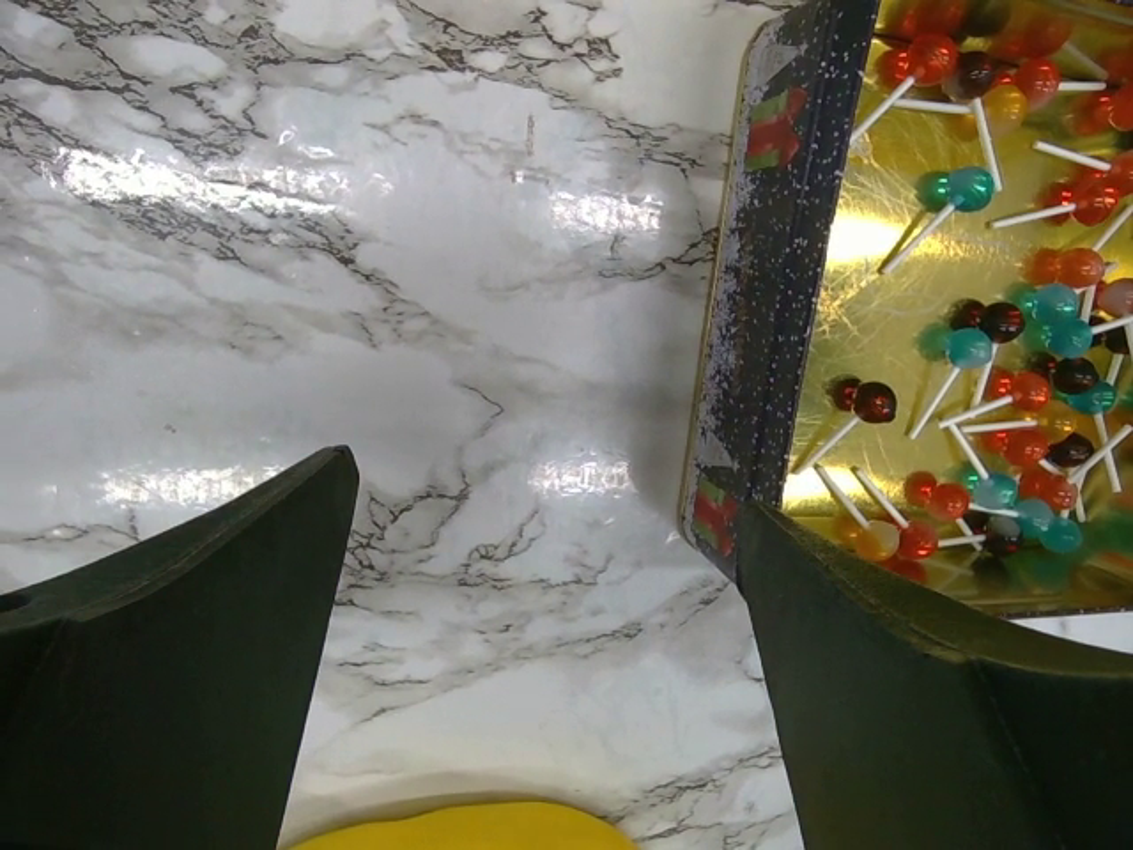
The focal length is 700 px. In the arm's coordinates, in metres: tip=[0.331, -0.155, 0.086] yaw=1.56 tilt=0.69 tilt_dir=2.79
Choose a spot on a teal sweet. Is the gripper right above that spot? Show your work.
Teal sweet: pixel (1059, 539)
Spot straight below the gripper: (491, 444)
Error right in the image ≈ 0.213 m
Error up in the image ≈ -0.048 m
Image right, in the arm's axes = (cos(yaw), sin(yaw)) = (cos(1.56), sin(1.56)) = (0.011, 1.000)
Image up, in the arm's axes = (-sin(yaw), cos(yaw)) = (-1.000, 0.011)
Move = error right * image right + error up * image up = 0.213 * (0.011, 1.000) + (-0.048) * (-1.000, 0.011) = (0.050, 0.212) m
Goal = tip + move = (0.331, -0.155) + (0.050, 0.212) = (0.381, 0.057) m
Distance to move = sqrt(0.050^2 + 0.212^2) = 0.218 m
Lined up (within 0.02 m)? 0.218 >= 0.02, so no
